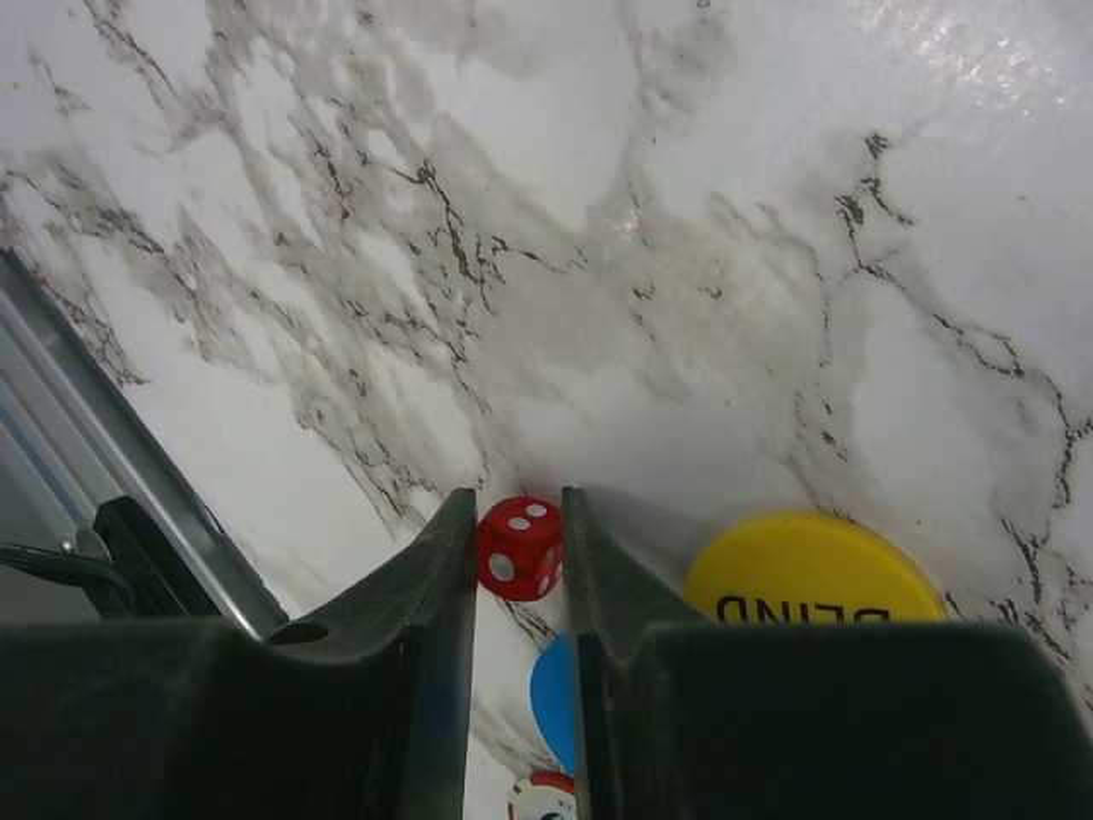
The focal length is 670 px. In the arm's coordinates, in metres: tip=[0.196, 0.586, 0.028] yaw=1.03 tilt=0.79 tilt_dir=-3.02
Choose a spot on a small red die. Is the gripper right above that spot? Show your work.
Small red die: pixel (521, 528)
Spot straight below the gripper: (523, 502)
Offset right in the picture ≈ 0.002 m
Offset up in the picture ≈ -0.005 m
Picture right, in the arm's axes = (cos(yaw), sin(yaw)) = (cos(1.03), sin(1.03)) = (0.515, 0.857)
Picture up, in the arm's axes = (-sin(yaw), cos(yaw)) = (-0.857, 0.515)
Move = offset right × picture right + offset up × picture up = 0.002 × (0.515, 0.857) + (-0.005) × (-0.857, 0.515) = (0.005, -0.001) m
Target = tip + move = (0.196, 0.586) + (0.005, -0.001) = (0.201, 0.585) m
Length of the move = √(0.005² + (-0.001)²) = 0.005 m
Lined up (within 0.02 m)? 0.005 < 0.02, so yes
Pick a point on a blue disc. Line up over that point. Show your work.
Blue disc: pixel (552, 675)
Spot straight below the gripper: (523, 502)
Offset right in the picture ≈ 0.003 m
Offset up in the picture ≈ -0.048 m
Picture right, in the arm's axes = (cos(yaw), sin(yaw)) = (cos(1.03), sin(1.03)) = (0.515, 0.857)
Picture up, in the arm's axes = (-sin(yaw), cos(yaw)) = (-0.857, 0.515)
Move = offset right × picture right + offset up × picture up = 0.003 × (0.515, 0.857) + (-0.048) × (-0.857, 0.515) = (0.043, -0.022) m
Target = tip + move = (0.196, 0.586) + (0.043, -0.022) = (0.239, 0.564) m
Length of the move = √(0.043² + (-0.022)²) = 0.048 m
Lined up to begin with (within 0.02 m)? 0.048 ≥ 0.02, so no
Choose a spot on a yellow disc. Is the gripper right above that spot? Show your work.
Yellow disc: pixel (798, 568)
Spot straight below the gripper: (523, 502)
Offset right in the picture ≈ 0.058 m
Offset up in the picture ≈ -0.004 m
Picture right, in the arm's axes = (cos(yaw), sin(yaw)) = (cos(1.03), sin(1.03)) = (0.515, 0.857)
Picture up, in the arm's axes = (-sin(yaw), cos(yaw)) = (-0.857, 0.515)
Move = offset right × picture right + offset up × picture up = 0.058 × (0.515, 0.857) + (-0.004) × (-0.857, 0.515) = (0.033, 0.048) m
Target = tip + move = (0.196, 0.586) + (0.033, 0.048) = (0.229, 0.634) m
Length of the move = √(0.033² + 0.048²) = 0.058 m
Lined up (within 0.02 m)? 0.058 ≥ 0.02, so no
